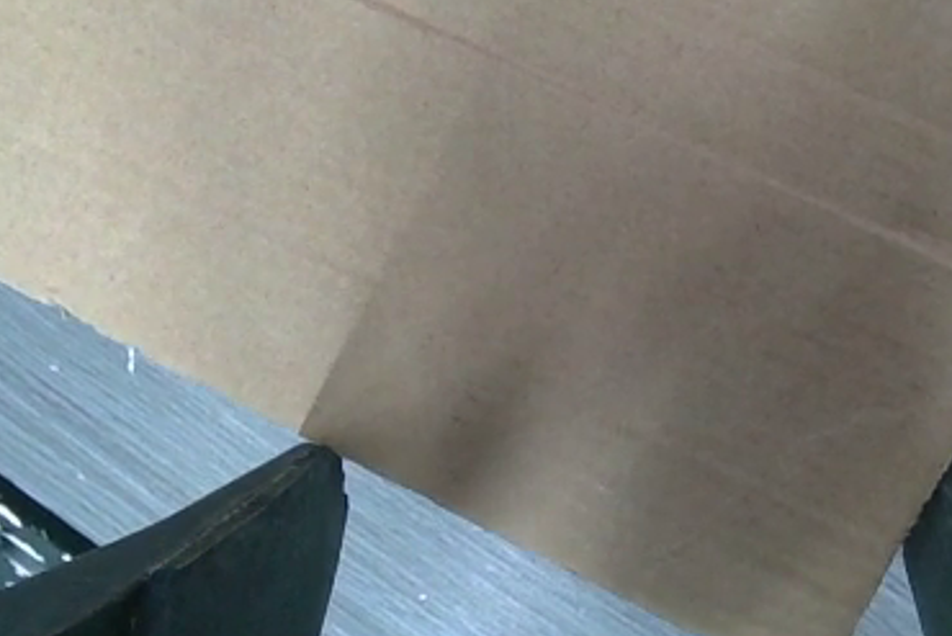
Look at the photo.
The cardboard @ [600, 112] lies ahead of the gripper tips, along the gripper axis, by 12 millimeters.
